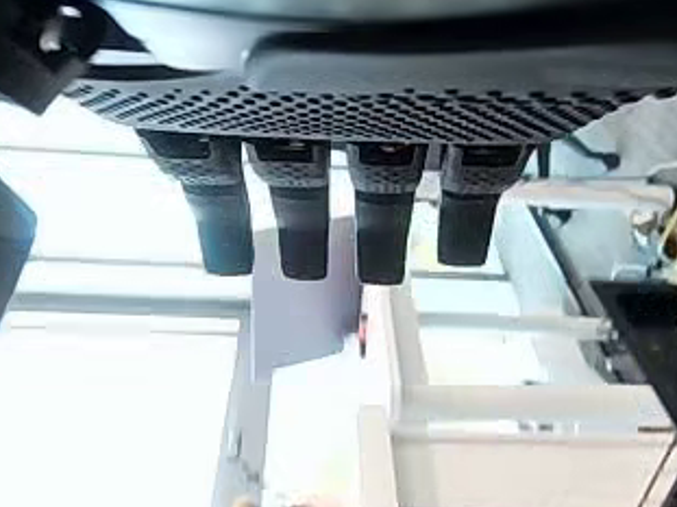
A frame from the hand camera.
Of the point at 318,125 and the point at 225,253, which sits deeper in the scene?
The point at 225,253.
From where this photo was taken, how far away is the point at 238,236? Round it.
Looks like 17 cm.
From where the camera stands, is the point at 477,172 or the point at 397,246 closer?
The point at 477,172 is nearer.
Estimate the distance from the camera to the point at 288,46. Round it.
The point at 288,46 sits about 6 cm away.
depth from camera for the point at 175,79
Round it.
Roughly 8 cm from the viewpoint.
